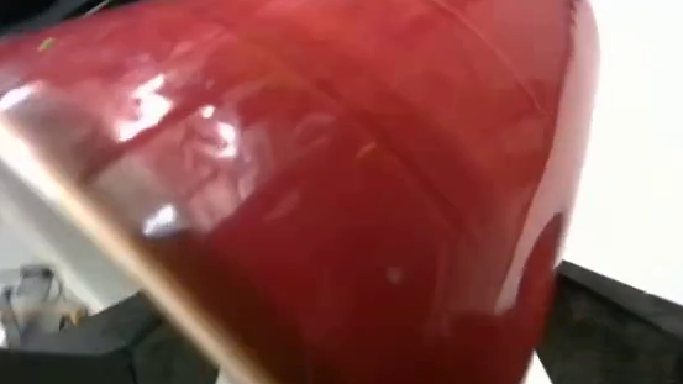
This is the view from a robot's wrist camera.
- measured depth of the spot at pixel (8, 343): 96.3 inches
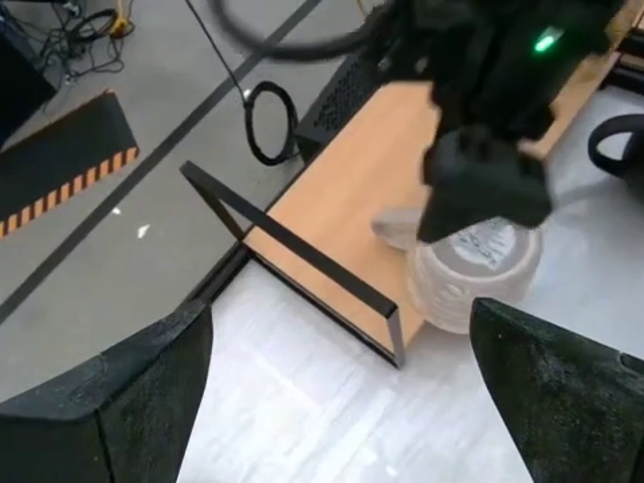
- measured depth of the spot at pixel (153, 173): 67.9 inches
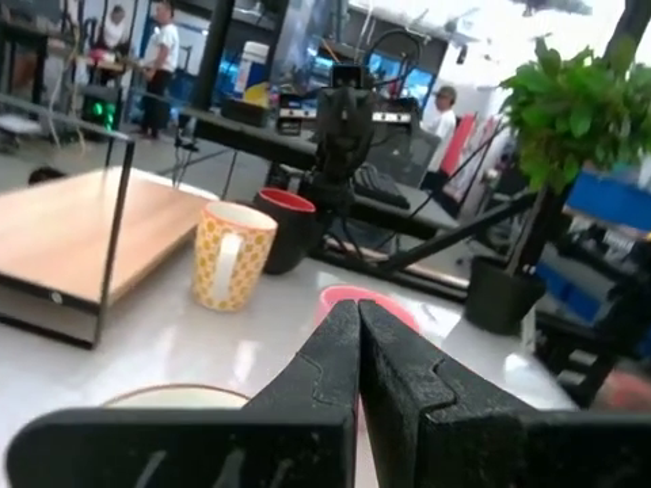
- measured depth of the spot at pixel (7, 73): 129.6 inches
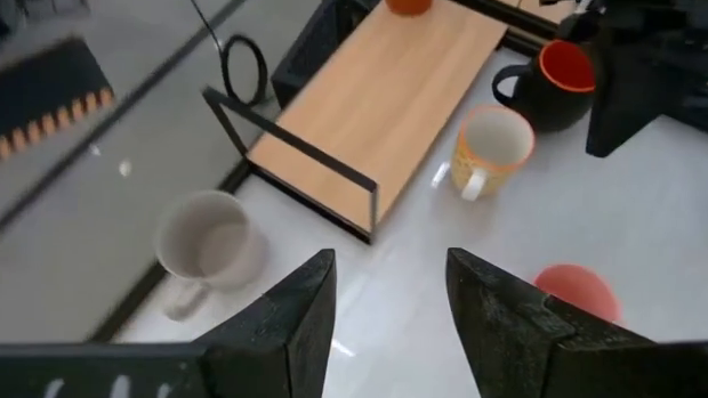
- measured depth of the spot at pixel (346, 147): 19.3 inches
